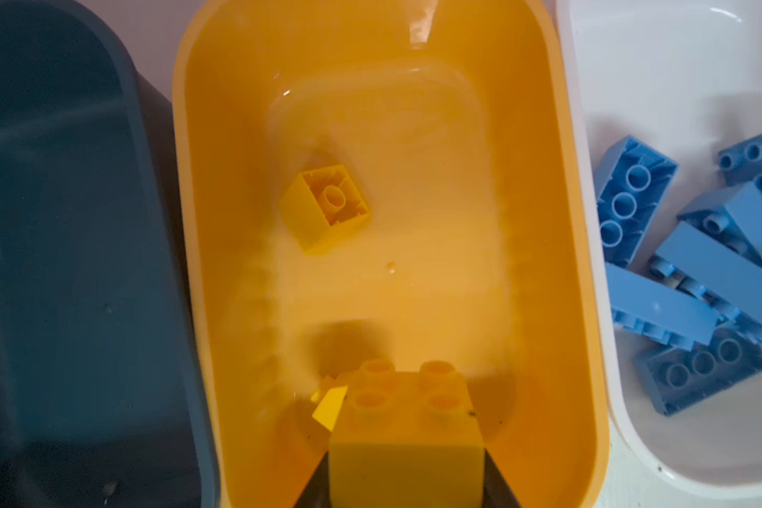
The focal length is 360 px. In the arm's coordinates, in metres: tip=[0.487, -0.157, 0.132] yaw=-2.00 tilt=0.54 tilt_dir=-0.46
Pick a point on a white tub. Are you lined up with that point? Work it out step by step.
White tub: at (659, 41)
Spot straight below the gripper: (396, 475)
Error right in the image: about 0.159 m
Error up in the image: about 0.187 m
Image right, in the arm's axes = (cos(yaw), sin(yaw)) = (cos(-2.00), sin(-2.00)) = (-0.416, -0.909)
Image up, in the arm's axes = (-sin(yaw), cos(yaw)) = (0.909, -0.416)
Move = error right * image right + error up * image up = 0.159 * (-0.416, -0.909) + 0.187 * (0.909, -0.416) = (0.104, -0.222) m
New position = tip + move = (0.487, -0.157) + (0.104, -0.222) = (0.591, -0.379) m
Length of the move = sqrt(0.104^2 + (-0.222)^2) = 0.245 m
Lined up (within 0.02 m)? 0.245 >= 0.02, so no
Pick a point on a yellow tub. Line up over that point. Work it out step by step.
Yellow tub: at (228, 178)
Spot straight below the gripper: (396, 475)
Error right in the image: about -0.081 m
Error up in the image: about 0.099 m
Image right, in the arm's axes = (cos(yaw), sin(yaw)) = (cos(-2.00), sin(-2.00)) = (-0.416, -0.909)
Image up, in the arm's axes = (-sin(yaw), cos(yaw)) = (0.909, -0.416)
Move = error right * image right + error up * image up = -0.081 * (-0.416, -0.909) + 0.099 * (0.909, -0.416) = (0.124, 0.032) m
New position = tip + move = (0.487, -0.157) + (0.124, 0.032) = (0.611, -0.125) m
Length of the move = sqrt(0.124^2 + 0.032^2) = 0.128 m
Lined up before moving (within 0.02 m)? 0.128 >= 0.02, so no
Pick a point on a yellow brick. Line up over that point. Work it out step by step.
Yellow brick: at (404, 487)
Spot straight below the gripper: (396, 475)
Error right in the image: about 0.000 m
Error up in the image: about 0.009 m (as if seen from straight overhead; perspective puts the point's pixel below the landing spot)
Image right, in the arm's axes = (cos(yaw), sin(yaw)) = (cos(-2.00), sin(-2.00)) = (-0.416, -0.909)
Image up, in the arm's axes = (-sin(yaw), cos(yaw)) = (0.909, -0.416)
Move = error right * image right + error up * image up = 0.000 * (-0.416, -0.909) + 0.009 * (0.909, -0.416) = (0.008, -0.004) m
New position = tip + move = (0.487, -0.157) + (0.008, -0.004) = (0.495, -0.161) m
Length of the move = sqrt(0.008^2 + (-0.004)^2) = 0.009 m
Lined up before moving (within 0.02 m)? 0.009 < 0.02, so yes
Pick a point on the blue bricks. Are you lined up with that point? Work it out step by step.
Blue bricks: at (713, 266)
Spot straight below the gripper: (396, 475)
Error right in the image: about 0.156 m
Error up in the image: about 0.058 m
Image right, in the arm's axes = (cos(yaw), sin(yaw)) = (cos(-2.00), sin(-2.00)) = (-0.416, -0.909)
Image up, in the arm's axes = (-sin(yaw), cos(yaw)) = (0.909, -0.416)
Move = error right * image right + error up * image up = 0.156 * (-0.416, -0.909) + 0.058 * (0.909, -0.416) = (-0.012, -0.166) m
New position = tip + move = (0.487, -0.157) + (-0.012, -0.166) = (0.475, -0.323) m
Length of the move = sqrt((-0.012)^2 + (-0.166)^2) = 0.166 m
Lined up (within 0.02 m)? 0.166 >= 0.02, so no
